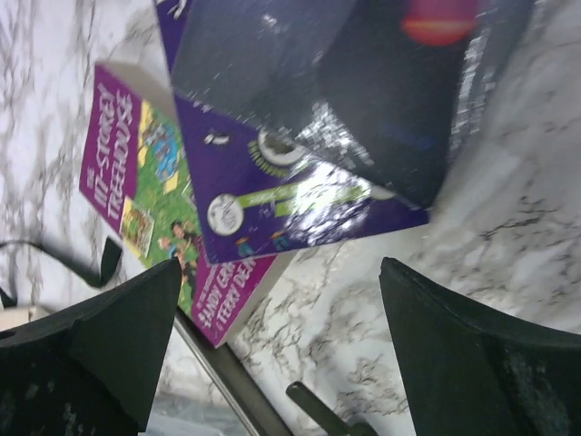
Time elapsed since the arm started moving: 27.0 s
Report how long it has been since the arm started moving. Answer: It has been 27.0 s since the arm started moving.
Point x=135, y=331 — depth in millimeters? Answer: 106
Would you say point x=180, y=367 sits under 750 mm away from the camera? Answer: Yep.
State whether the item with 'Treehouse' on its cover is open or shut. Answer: It is shut.
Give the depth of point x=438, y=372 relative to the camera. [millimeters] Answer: 90
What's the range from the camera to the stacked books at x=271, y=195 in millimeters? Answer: 196
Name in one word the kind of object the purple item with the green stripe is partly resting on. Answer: Book
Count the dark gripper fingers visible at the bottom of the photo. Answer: There are two gripper fingers.
